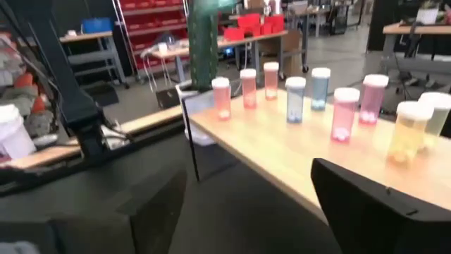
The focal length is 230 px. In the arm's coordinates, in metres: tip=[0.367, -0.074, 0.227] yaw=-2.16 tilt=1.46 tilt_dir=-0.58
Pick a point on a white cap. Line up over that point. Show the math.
White cap: pixel (412, 109)
Spot straight below the gripper: below the picture
Error right in the picture ≈ 0.161 m
Error up in the picture ≈ 0.106 m
Picture right, in the arm's axes = (cos(yaw), sin(yaw)) = (cos(-2.16), sin(-2.16)) = (-0.556, -0.831)
Picture up, in the arm's axes = (-sin(yaw), cos(yaw)) = (0.831, -0.556)
Move = error right × picture right + error up × picture up = 0.161 × (-0.556, -0.831) + 0.106 × (0.831, -0.556) = (-0.001, -0.193) m
New position = tip + move = (0.367, -0.074) + (-0.001, -0.193) = (0.366, -0.267) m
Length of the move = √((-0.001)² + (-0.193)²) = 0.193 m
Already lined up (within 0.02 m)? 0.193 ≥ 0.02, so no
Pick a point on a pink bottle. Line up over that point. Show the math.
Pink bottle: pixel (347, 95)
Spot straight below the gripper: below the picture
Error right in the picture ≈ 0.124 m
Error up in the picture ≈ 0.158 m
Picture right, in the arm's axes = (cos(yaw), sin(yaw)) = (cos(-2.16), sin(-2.16)) = (-0.556, -0.831)
Picture up, in the arm's axes = (-sin(yaw), cos(yaw)) = (0.831, -0.556)
Move = error right × picture right + error up × picture up = 0.124 × (-0.556, -0.831) + 0.158 × (0.831, -0.556) = (0.062, -0.191) m
New position = tip + move = (0.367, -0.074) + (0.062, -0.191) = (0.429, -0.265) m
Length of the move = √(0.062² + (-0.191)²) = 0.201 m
Already lined up (within 0.02 m)? 0.201 ≥ 0.02, so no
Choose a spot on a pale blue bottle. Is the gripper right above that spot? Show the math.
Pale blue bottle: pixel (294, 84)
Spot straight below the gripper: below the picture
Error right in the picture ≈ 0.080 m
Error up in the picture ≈ 0.216 m
Picture right, in the arm's axes = (cos(yaw), sin(yaw)) = (cos(-2.16), sin(-2.16)) = (-0.556, -0.831)
Picture up, in the arm's axes = (-sin(yaw), cos(yaw)) = (0.831, -0.556)
Move = error right × picture right + error up × picture up = 0.080 × (-0.556, -0.831) + 0.216 × (0.831, -0.556) = (0.135, -0.187) m
New position = tip + move = (0.367, -0.074) + (0.135, -0.187) = (0.502, -0.261) m
Length of the move = √(0.135² + (-0.187)²) = 0.231 m
Lined up (within 0.02 m)? 0.231 ≥ 0.02, so no
